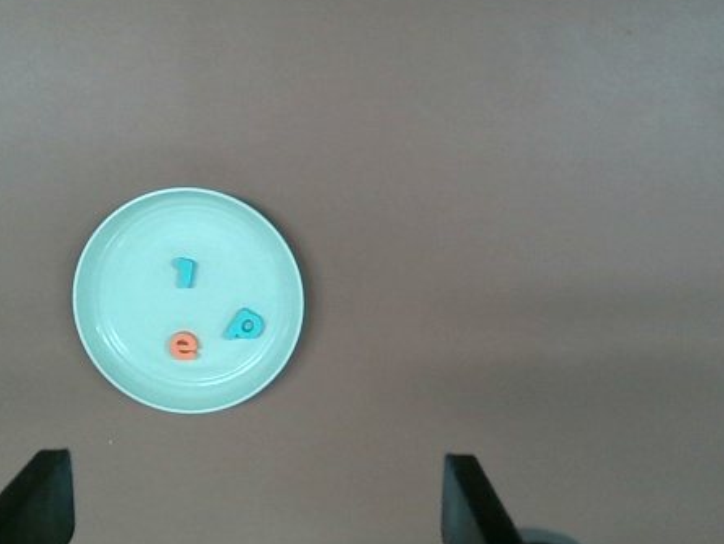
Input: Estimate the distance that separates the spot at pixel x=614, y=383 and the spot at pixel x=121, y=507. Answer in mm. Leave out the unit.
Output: 474
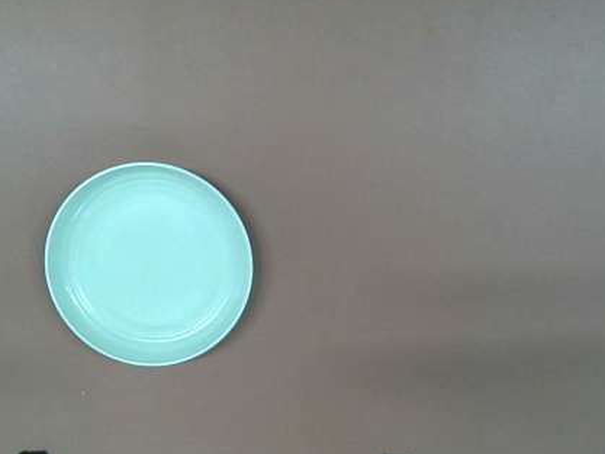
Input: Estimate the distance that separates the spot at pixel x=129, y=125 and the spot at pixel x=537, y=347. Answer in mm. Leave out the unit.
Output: 465
